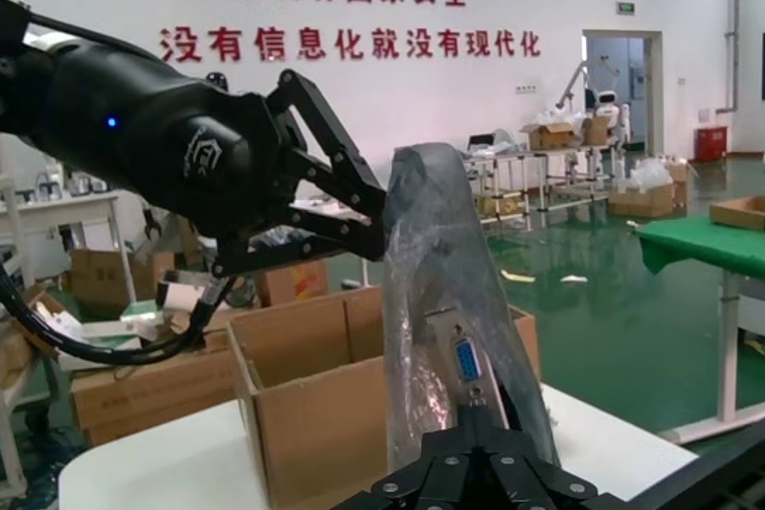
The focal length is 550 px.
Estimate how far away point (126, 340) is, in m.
1.78
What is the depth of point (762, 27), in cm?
738.4
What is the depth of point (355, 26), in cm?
531.9
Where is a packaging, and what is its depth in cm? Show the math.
Location: (303, 281)
Edge pixels: (256, 290), (326, 276)
Size in pixels = √((326 - 256)² + (290 - 276)²) = 71 px
Actual size ≈ 26.3 cm
Distance = focal length × actual size / size in pixels = 550 × 26.3 / 71 = 203.7 cm
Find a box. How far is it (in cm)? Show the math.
Location: (652, 203)
Edge pixels: (609, 207), (672, 200)
Size in pixels = √((672 - 609)² + (207 - 200)²) = 63 px
Actual size ≈ 55.1 cm
Distance = focal length × actual size / size in pixels = 550 × 55.1 / 63 = 481.0 cm
